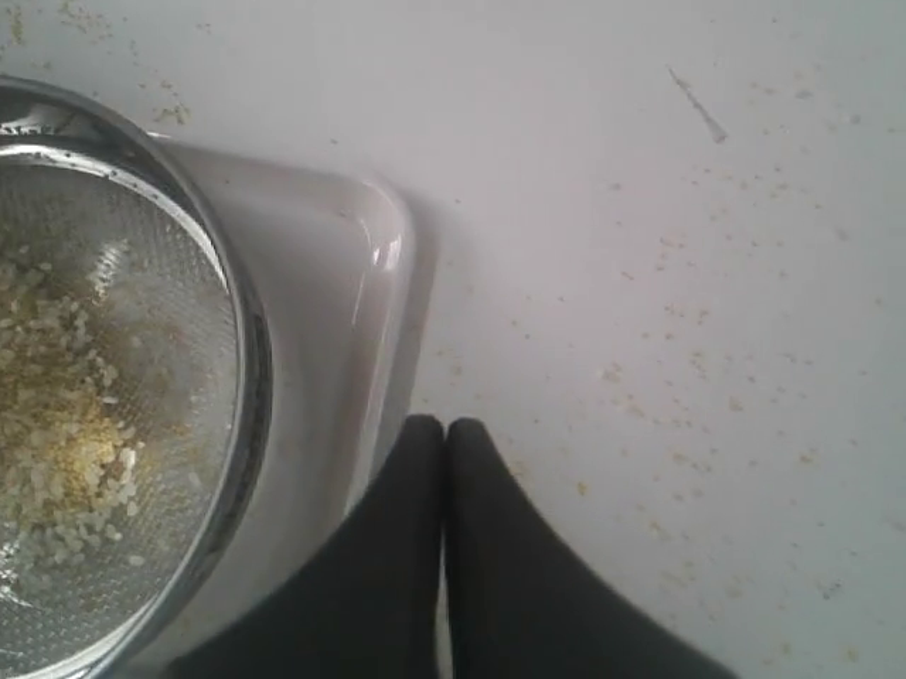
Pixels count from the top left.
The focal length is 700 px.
- Locate any grains with one point. Answer 'unknown' if you can't see it.
- [58, 426]
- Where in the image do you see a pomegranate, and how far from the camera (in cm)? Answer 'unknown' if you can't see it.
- unknown
